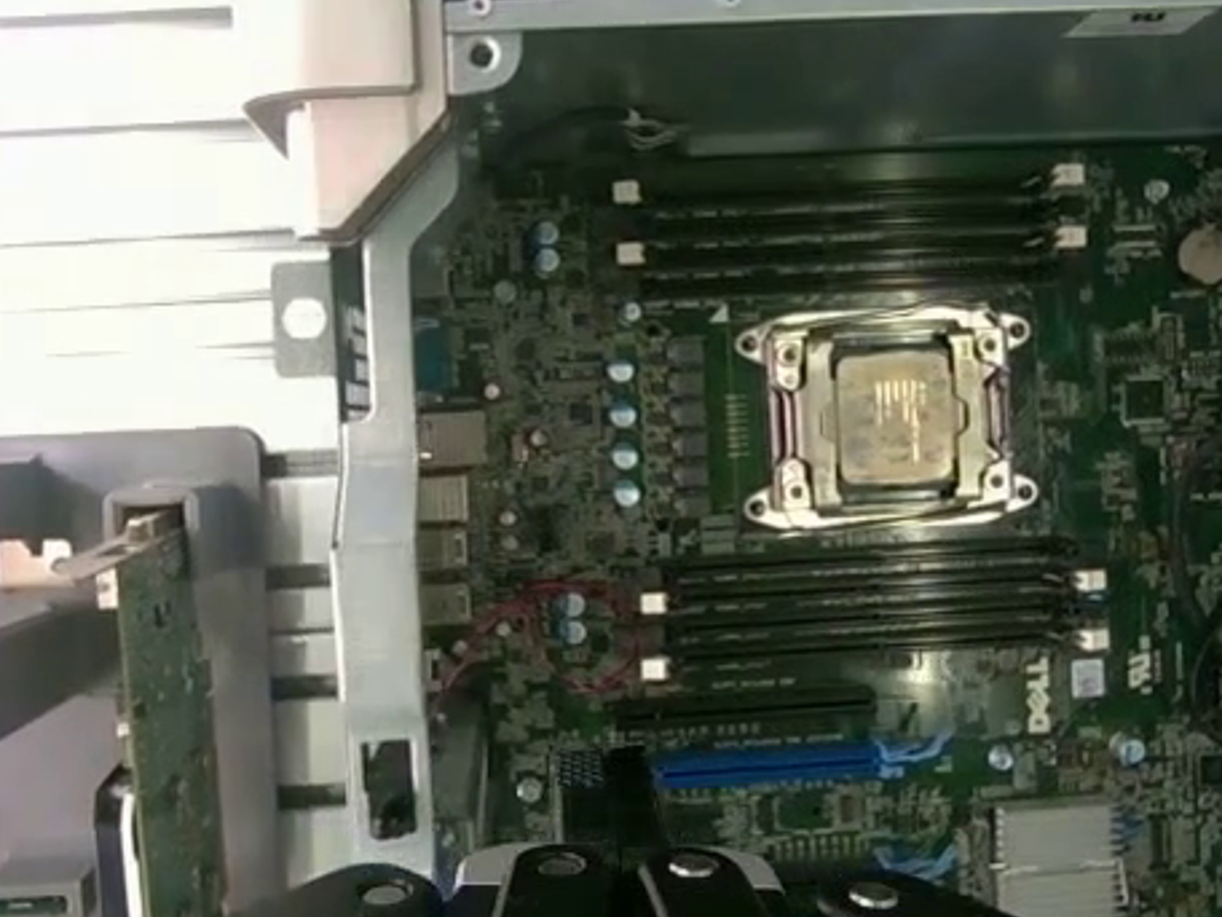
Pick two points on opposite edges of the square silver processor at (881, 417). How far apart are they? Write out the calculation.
Actual size ≈ 8.2 cm
Endpoints: (770, 421), (1008, 413)
Apparent size = √((1008 − 770)² + (421 − 413)²) = 238 px
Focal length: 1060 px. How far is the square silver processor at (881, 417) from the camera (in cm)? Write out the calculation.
Distance = focal length × actual size ÷ apparent size = 1060 × 8.2 ÷ 238 = 36.5 cm
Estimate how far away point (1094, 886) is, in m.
0.364
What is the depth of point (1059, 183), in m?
0.348
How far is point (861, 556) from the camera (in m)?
0.361
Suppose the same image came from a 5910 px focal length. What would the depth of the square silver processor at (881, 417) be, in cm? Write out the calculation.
Distance = focal length × actual size ÷ apparent size = 5910 × 8.2 ÷ 238 = 203.6 cm
